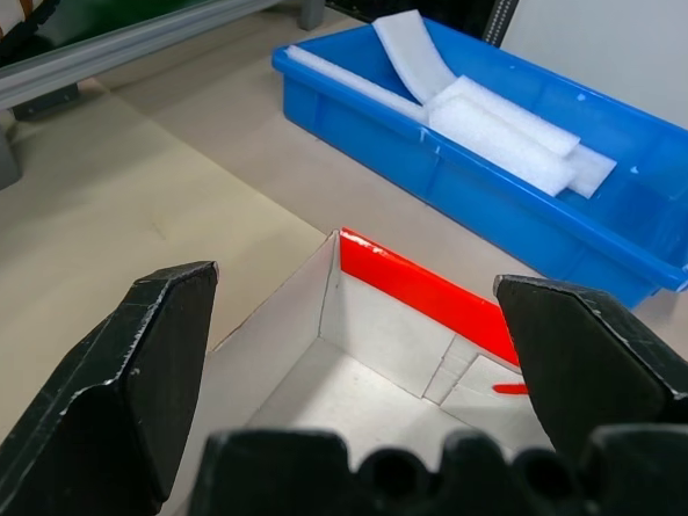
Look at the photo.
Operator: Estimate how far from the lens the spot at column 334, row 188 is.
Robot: Around 376 mm.
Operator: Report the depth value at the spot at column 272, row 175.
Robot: Around 376 mm.
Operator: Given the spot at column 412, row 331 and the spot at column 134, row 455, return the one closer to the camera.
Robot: The spot at column 134, row 455.
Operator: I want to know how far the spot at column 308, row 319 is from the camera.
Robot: Around 230 mm.
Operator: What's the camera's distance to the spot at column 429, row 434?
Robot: Around 232 mm.
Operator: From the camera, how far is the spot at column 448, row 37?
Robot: Around 495 mm.
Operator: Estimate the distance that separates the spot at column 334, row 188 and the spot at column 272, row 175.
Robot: Around 52 mm.
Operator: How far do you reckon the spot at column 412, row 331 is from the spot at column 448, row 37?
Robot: Around 395 mm.
